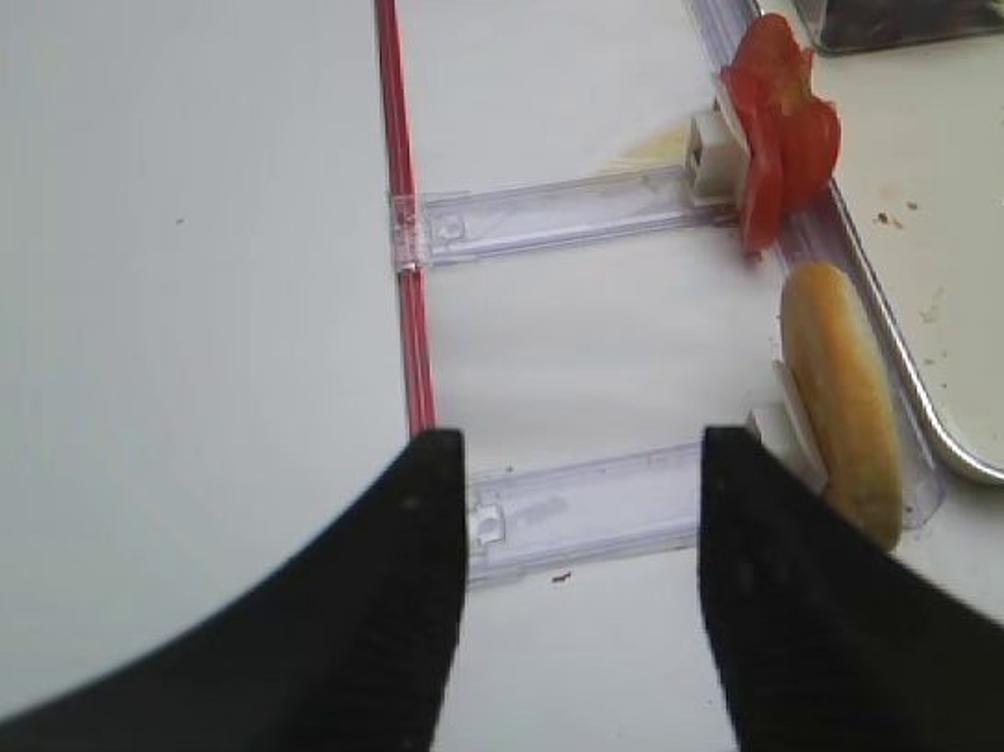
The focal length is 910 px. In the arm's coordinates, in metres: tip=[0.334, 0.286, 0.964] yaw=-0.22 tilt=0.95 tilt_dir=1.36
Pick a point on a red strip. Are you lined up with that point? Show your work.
Red strip: pixel (414, 325)
Where the gripper would land if it went straight down: (578, 724)
Offset right in the picture ≈ -0.068 m
Offset up in the picture ≈ 0.151 m
Picture right, in the arm's axes = (cos(yaw), sin(yaw)) = (cos(-0.22), sin(-0.22)) = (0.976, -0.218)
Picture up, in the arm's axes = (-sin(yaw), cos(yaw)) = (0.218, 0.976)
Move = offset right × picture right + offset up × picture up = -0.068 × (0.976, -0.218) + 0.151 × (0.218, 0.976) = (-0.033, 0.162) m
New position = tip + move = (0.334, 0.286) + (-0.033, 0.162) = (0.301, 0.448) m
Distance to move = √((-0.033)² + 0.162²) = 0.165 m
Lined up (within 0.02 m)? 0.165 ≥ 0.02, so no
